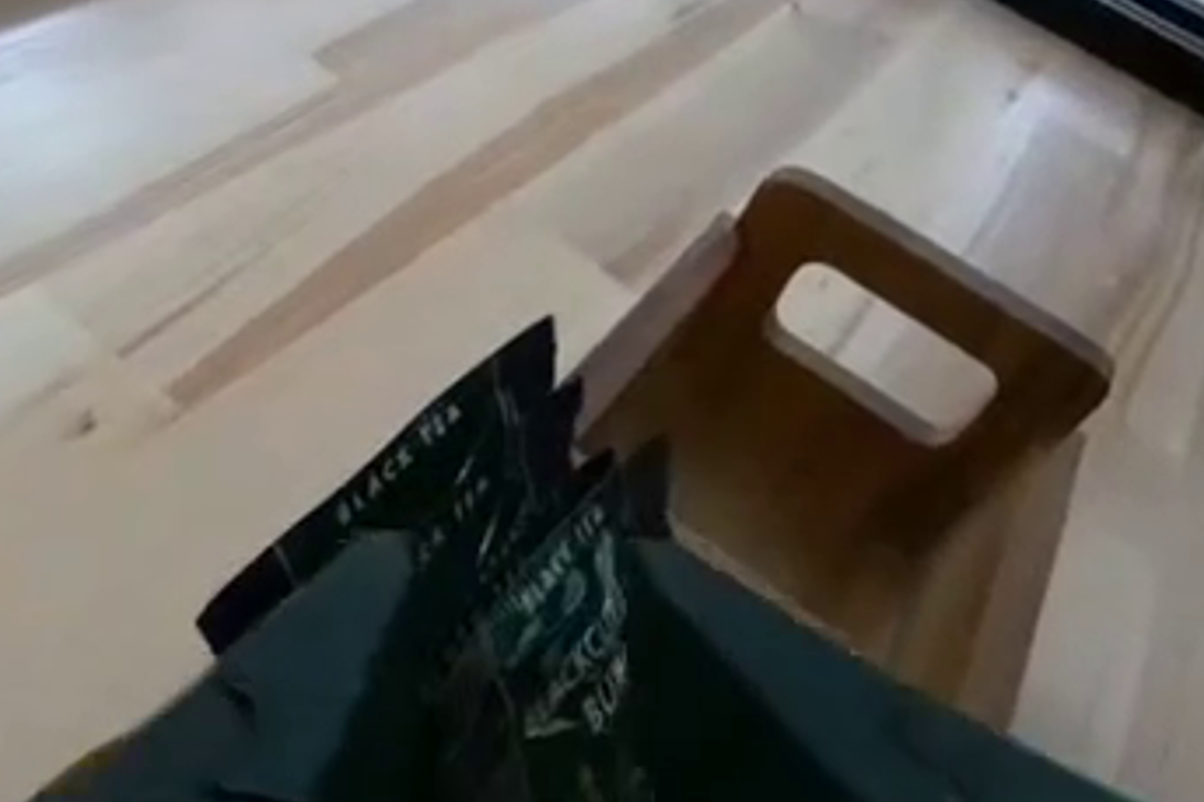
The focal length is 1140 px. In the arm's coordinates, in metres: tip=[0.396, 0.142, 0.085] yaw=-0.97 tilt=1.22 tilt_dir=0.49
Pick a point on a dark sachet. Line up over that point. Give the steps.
Dark sachet: at (484, 548)
Spot straight below the gripper: (507, 660)
Error right in the picture ≈ -0.003 m
Error up in the picture ≈ 0.011 m
Picture right, in the arm's axes = (cos(yaw), sin(yaw)) = (cos(-0.97), sin(-0.97)) = (0.565, -0.825)
Picture up, in the arm's axes = (-sin(yaw), cos(yaw)) = (0.825, 0.565)
Move = error right × picture right + error up × picture up = -0.003 × (0.565, -0.825) + 0.011 × (0.825, 0.565) = (0.007, 0.009) m
New position = tip + move = (0.396, 0.142) + (0.007, 0.009) = (0.403, 0.151) m
Length of the move = √(0.007² + 0.009²) = 0.011 m
Lined up already (within 0.02 m)? 0.011 < 0.02, so yes
